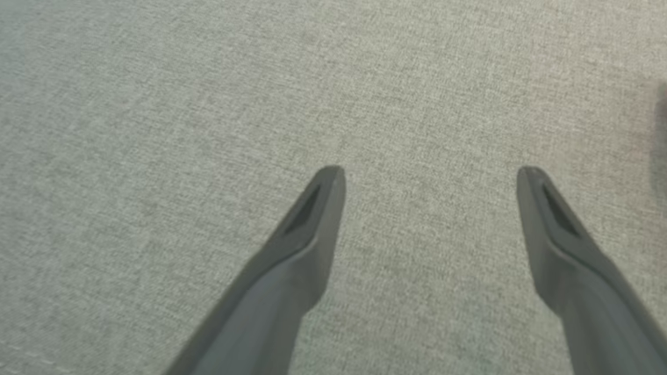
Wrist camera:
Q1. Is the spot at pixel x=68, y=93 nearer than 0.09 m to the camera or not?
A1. no

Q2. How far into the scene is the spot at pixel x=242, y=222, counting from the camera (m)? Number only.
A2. 0.157

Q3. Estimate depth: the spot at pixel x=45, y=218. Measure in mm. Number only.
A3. 168

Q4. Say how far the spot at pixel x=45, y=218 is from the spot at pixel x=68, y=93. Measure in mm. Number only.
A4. 57

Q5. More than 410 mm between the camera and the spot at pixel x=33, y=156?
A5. no

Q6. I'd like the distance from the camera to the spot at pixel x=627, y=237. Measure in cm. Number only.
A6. 13.5

